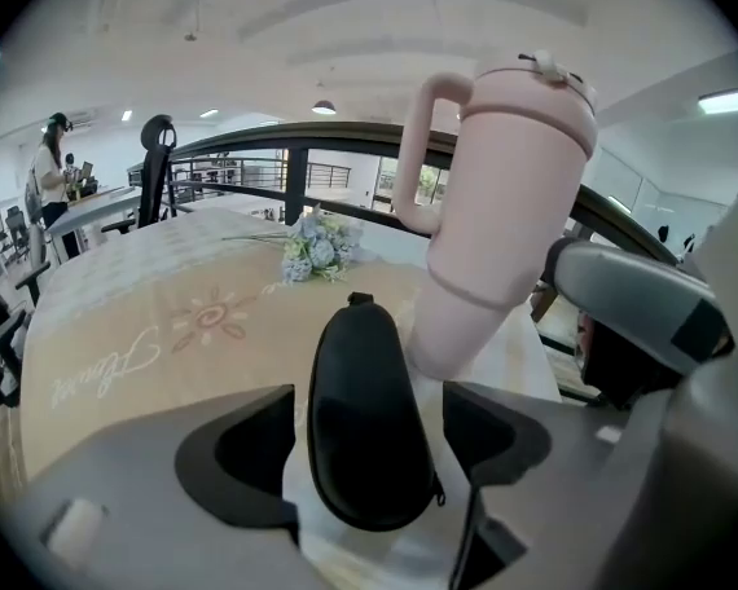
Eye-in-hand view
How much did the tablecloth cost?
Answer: Can't tell from the photo.
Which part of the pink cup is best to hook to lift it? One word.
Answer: Handle
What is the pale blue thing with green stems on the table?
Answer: It is a small bunch of light blue flowers.
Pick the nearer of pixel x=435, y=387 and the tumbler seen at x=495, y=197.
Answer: the tumbler seen at x=495, y=197
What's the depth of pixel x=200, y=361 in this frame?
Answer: ~0.159m
